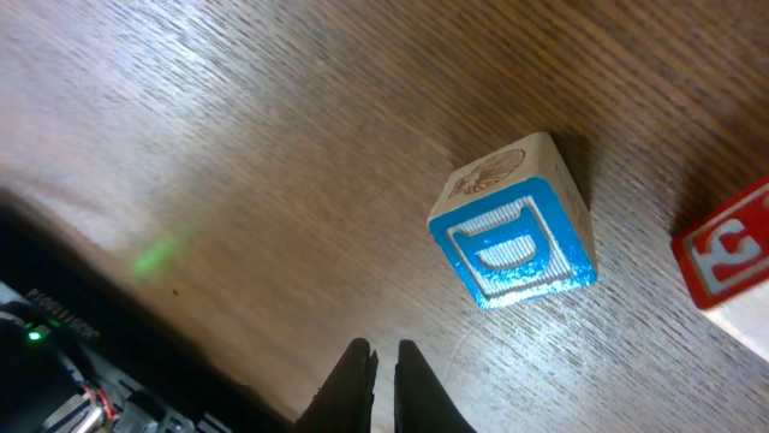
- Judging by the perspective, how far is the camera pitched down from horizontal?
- 53 deg
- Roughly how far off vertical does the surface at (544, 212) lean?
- 85 deg
